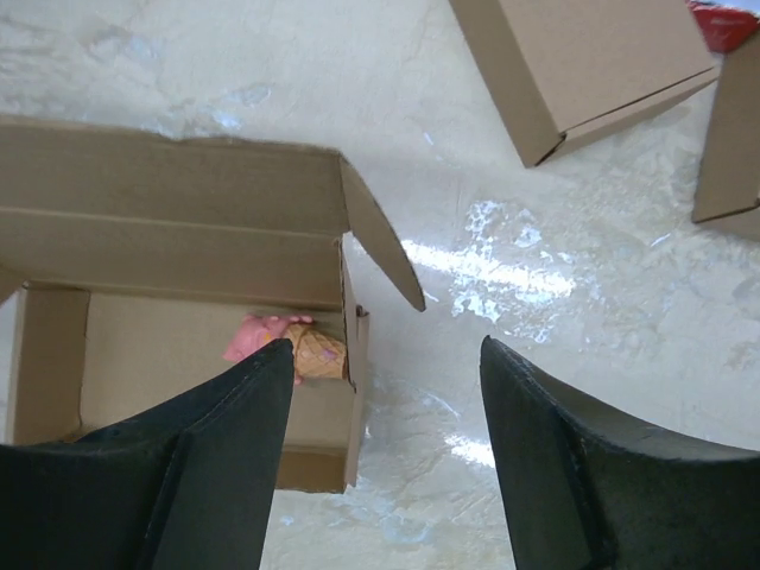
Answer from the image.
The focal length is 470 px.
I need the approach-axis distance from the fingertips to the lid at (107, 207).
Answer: 0.033 meters
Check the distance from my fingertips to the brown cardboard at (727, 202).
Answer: 0.235 meters
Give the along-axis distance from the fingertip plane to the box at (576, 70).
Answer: 0.164 meters
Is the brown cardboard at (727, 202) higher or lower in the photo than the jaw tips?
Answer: higher
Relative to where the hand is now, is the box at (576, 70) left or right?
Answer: right
